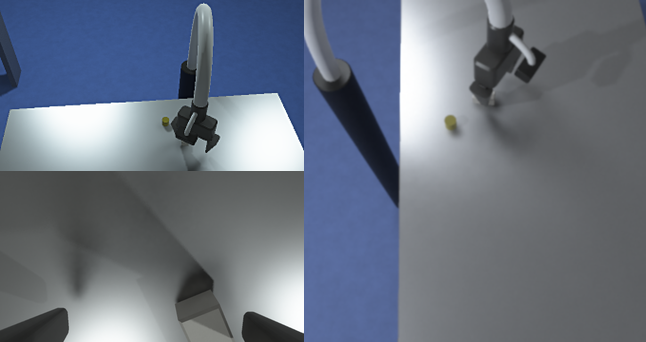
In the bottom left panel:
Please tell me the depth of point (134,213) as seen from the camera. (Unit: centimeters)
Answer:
13.3 centimeters or so.
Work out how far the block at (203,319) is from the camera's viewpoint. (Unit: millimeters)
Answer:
That's 123 millimeters.
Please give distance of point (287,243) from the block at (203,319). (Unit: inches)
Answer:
Best guess: 2.7 inches.
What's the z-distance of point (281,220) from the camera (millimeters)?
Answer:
Approximately 133 millimeters.
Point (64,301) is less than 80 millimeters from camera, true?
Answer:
No.
